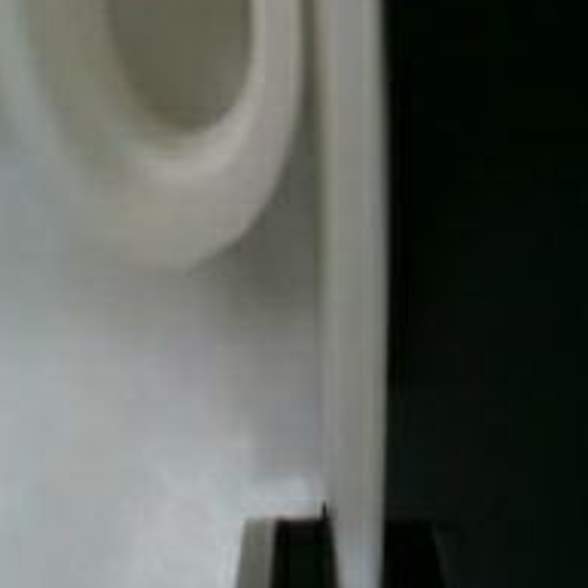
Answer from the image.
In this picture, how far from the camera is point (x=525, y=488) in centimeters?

11.7 centimeters.

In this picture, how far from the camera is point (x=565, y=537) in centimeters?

12.0 centimeters.

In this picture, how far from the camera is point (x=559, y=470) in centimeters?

11.6 centimeters.

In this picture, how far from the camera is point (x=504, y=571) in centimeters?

12.1 centimeters.

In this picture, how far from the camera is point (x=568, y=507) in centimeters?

11.9 centimeters.

